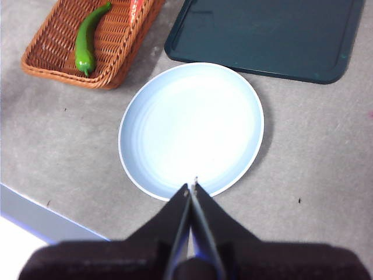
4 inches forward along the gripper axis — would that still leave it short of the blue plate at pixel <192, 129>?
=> Yes
